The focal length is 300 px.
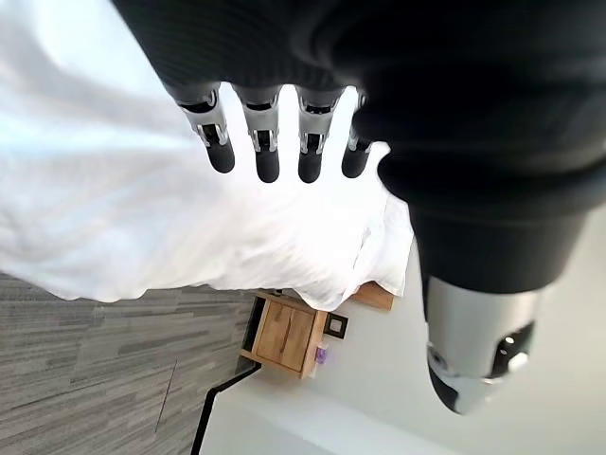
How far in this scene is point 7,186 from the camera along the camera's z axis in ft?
0.636

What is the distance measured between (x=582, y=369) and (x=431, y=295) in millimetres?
1788

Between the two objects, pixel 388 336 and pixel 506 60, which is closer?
pixel 506 60

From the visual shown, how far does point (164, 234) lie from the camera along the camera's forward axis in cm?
24.8

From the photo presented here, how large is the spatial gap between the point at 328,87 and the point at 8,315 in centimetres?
85.4

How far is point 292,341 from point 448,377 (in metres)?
1.470

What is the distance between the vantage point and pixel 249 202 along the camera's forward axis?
279 millimetres

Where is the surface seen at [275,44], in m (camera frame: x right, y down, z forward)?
(-0.007, -0.043, 0.064)

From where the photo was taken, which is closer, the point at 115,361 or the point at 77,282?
the point at 77,282

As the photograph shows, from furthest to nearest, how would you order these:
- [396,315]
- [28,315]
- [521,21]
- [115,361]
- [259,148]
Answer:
[396,315]
[115,361]
[28,315]
[259,148]
[521,21]

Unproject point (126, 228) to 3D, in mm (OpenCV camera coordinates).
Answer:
(-145, -12, 235)

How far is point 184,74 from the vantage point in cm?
8.1

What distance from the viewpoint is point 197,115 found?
0.118 meters

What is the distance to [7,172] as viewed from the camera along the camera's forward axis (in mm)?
190

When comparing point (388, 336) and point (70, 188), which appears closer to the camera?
point (70, 188)

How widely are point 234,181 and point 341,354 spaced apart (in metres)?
1.486

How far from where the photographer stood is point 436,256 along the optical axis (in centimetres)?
6.6

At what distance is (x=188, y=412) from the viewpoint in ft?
4.074

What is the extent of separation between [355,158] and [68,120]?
0.190 meters

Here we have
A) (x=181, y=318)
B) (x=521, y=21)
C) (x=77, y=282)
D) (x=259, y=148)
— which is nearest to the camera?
(x=521, y=21)

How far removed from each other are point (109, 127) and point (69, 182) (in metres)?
0.048

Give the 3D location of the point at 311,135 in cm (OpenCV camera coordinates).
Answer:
(0.1, -5.5, 14.8)

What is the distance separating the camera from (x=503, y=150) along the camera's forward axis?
47mm
